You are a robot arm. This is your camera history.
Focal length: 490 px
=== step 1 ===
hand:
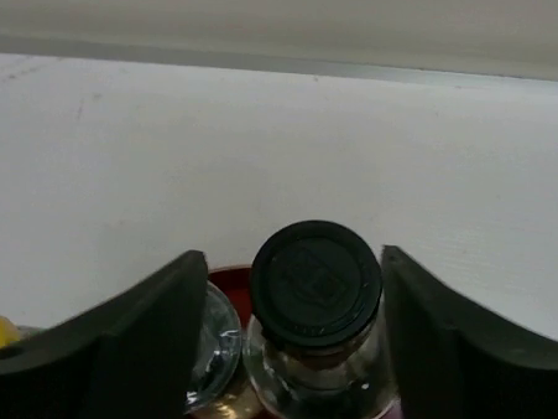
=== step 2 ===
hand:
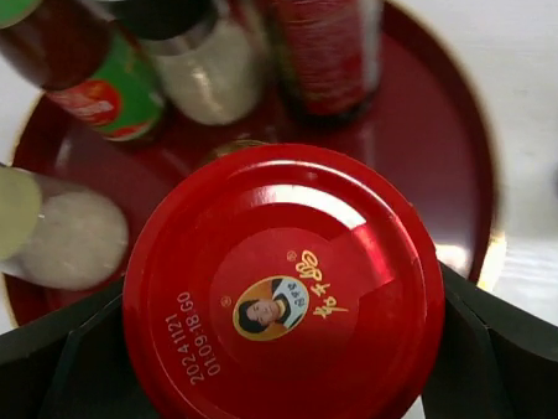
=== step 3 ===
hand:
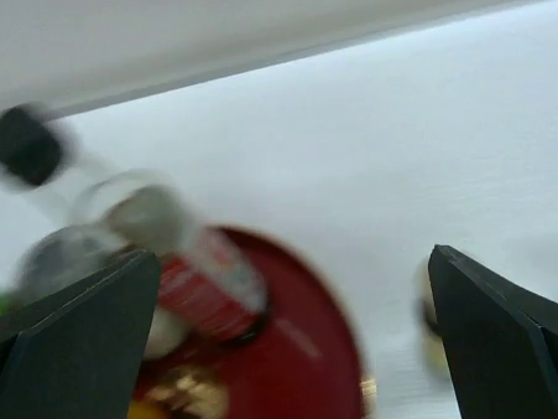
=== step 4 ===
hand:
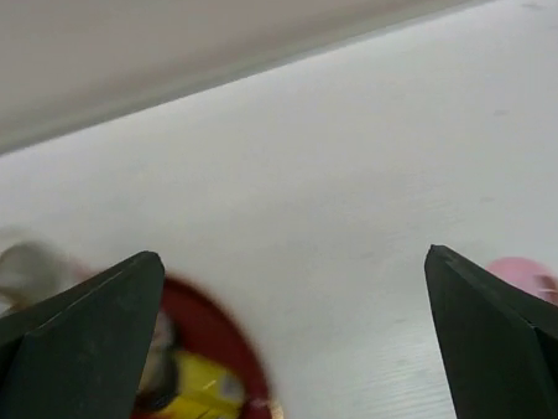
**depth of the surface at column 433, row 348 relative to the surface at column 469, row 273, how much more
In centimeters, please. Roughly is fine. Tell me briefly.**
23 centimeters.

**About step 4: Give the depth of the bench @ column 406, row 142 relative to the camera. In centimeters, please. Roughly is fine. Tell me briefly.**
The camera is 43 centimeters from the bench @ column 406, row 142.

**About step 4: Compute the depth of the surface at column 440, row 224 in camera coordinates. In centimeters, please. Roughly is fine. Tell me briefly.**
Depth: 38 centimeters.

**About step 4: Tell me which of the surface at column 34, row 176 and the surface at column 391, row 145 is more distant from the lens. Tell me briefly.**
The surface at column 34, row 176 sits farther back.

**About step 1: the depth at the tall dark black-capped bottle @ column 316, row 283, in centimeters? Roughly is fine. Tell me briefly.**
Roughly 11 centimeters.

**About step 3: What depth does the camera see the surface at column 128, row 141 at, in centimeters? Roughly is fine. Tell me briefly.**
The camera is 55 centimeters from the surface at column 128, row 141.

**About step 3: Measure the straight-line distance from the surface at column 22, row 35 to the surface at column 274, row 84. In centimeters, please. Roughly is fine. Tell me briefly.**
The distance is about 28 centimeters.

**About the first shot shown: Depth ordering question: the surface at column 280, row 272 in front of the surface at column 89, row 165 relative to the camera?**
yes

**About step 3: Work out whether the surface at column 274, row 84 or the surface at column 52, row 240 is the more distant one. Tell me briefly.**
I think the surface at column 274, row 84.

